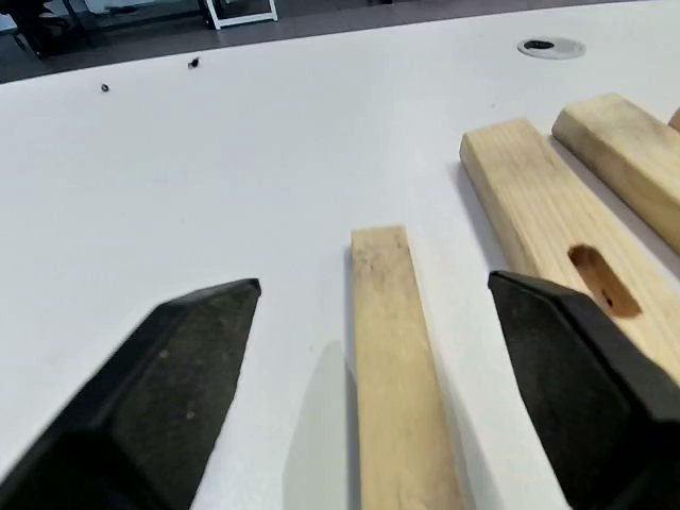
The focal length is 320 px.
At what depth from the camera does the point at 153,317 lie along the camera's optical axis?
0.211 ft

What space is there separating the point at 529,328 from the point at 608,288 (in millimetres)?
87

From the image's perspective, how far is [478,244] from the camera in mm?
178

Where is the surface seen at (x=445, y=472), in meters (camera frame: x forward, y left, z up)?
(0.093, -0.028, -0.058)

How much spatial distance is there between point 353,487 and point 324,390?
0.114ft

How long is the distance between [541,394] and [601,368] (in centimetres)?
2.0

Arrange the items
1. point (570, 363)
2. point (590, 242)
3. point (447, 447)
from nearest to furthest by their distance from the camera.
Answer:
1. point (570, 363)
2. point (447, 447)
3. point (590, 242)

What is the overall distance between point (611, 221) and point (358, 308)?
0.122 m

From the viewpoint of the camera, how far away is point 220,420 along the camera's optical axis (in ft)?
0.245

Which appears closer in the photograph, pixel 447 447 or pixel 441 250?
pixel 447 447

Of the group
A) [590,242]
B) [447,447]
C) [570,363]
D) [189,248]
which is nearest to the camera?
[570,363]

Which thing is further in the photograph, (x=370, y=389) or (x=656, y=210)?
(x=656, y=210)

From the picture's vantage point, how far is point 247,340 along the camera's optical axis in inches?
3.53

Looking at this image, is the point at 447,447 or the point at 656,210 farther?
the point at 656,210

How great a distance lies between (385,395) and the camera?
0.108 metres

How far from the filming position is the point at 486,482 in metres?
0.107

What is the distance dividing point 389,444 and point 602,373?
0.212 ft

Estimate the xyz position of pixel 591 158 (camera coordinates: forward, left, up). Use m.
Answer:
(0.198, -0.151, 0.070)

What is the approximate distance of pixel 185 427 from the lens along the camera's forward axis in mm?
63

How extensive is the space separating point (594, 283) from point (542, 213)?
0.038m

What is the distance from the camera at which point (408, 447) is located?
0.098m

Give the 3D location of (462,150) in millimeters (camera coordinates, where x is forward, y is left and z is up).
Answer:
(207, -75, 79)

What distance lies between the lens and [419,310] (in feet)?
0.423
